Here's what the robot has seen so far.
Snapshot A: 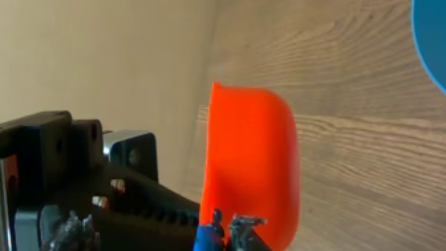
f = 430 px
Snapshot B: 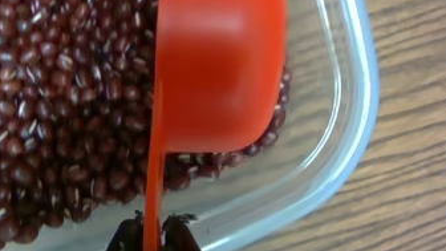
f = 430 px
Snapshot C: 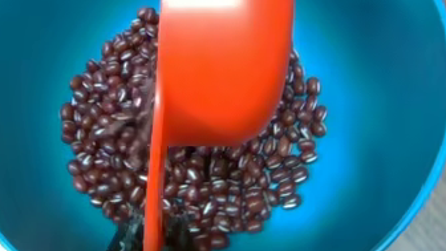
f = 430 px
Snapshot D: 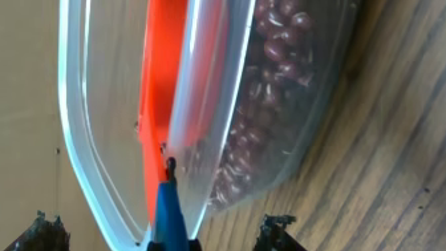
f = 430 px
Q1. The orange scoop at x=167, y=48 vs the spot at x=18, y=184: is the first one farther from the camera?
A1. no

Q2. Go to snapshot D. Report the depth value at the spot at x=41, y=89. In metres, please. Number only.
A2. 0.502

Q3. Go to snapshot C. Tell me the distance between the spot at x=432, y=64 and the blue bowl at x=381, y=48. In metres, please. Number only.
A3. 0.033

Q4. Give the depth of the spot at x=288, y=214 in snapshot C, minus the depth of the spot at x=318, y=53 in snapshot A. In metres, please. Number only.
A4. -0.399

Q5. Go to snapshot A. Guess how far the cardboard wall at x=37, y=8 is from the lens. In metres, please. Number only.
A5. 0.825

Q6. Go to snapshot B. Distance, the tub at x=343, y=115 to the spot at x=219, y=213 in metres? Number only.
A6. 0.074

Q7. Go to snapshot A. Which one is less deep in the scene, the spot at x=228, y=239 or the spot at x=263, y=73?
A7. spot at x=228, y=239

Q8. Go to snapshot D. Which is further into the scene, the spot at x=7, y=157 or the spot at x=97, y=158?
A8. spot at x=7, y=157

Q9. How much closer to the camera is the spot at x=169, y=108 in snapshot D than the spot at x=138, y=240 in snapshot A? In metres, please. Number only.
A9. 0.022

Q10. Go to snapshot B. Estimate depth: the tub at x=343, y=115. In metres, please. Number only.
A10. 0.211

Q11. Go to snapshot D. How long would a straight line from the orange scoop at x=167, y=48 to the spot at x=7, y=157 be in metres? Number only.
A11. 0.477

